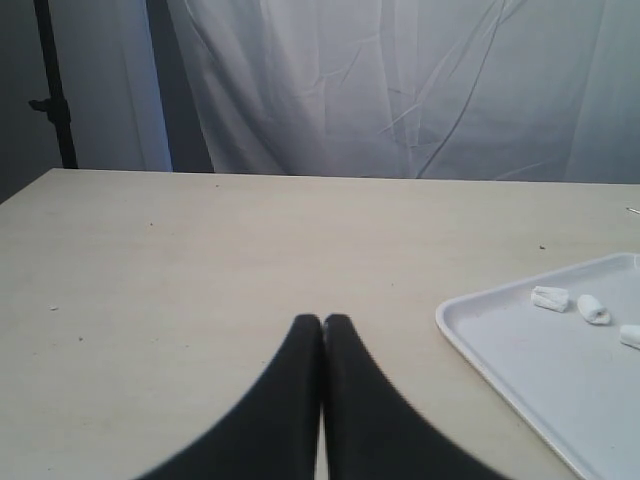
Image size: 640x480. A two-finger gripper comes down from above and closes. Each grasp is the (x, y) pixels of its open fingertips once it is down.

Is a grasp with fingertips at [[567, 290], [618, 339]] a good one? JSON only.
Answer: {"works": true}

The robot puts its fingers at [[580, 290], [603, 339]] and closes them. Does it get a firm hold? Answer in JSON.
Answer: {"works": true}

